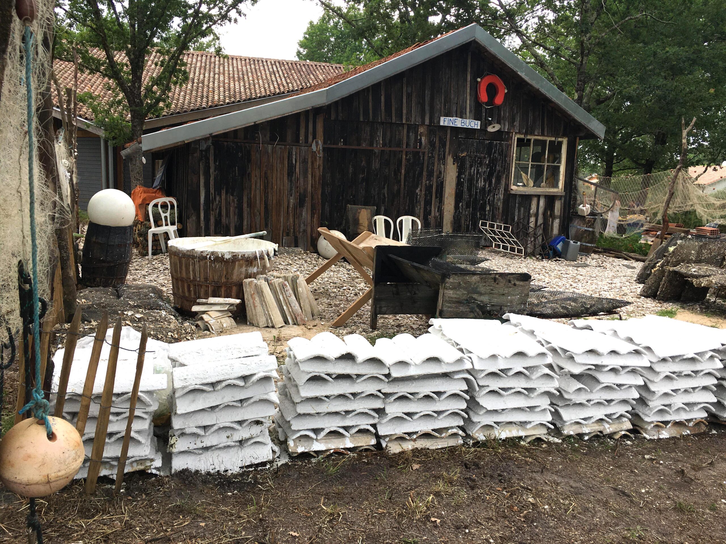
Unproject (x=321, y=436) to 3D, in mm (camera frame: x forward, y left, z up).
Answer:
(3584, 272, -1070)

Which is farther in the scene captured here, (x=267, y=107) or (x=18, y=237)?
(x=267, y=107)

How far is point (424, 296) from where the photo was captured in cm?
614

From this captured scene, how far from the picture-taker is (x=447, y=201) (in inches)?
487

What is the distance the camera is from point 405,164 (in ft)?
38.8

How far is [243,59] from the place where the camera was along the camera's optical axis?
75.0 ft

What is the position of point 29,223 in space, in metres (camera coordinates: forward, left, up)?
(2.70, 1.63, 0.24)

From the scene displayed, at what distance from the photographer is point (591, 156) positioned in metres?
28.8

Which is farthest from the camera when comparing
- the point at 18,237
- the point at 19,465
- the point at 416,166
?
the point at 416,166

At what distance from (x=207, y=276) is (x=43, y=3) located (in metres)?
4.15

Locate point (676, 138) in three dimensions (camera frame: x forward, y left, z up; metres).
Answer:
(24.19, -13.75, 5.85)

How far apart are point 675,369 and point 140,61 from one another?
1297 cm

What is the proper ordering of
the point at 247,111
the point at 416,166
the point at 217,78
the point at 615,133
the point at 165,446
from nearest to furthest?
the point at 165,446, the point at 247,111, the point at 416,166, the point at 217,78, the point at 615,133

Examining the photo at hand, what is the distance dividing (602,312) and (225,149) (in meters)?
7.06

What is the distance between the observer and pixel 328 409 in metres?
3.57

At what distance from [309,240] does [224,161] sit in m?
2.29

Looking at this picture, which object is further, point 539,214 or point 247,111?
point 539,214

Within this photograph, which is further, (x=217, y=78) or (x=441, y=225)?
(x=217, y=78)

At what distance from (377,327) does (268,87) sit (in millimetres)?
14941

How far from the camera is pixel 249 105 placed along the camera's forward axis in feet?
57.0

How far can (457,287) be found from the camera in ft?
18.1

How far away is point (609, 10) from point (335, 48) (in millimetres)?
34171

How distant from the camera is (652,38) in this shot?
21.5 m
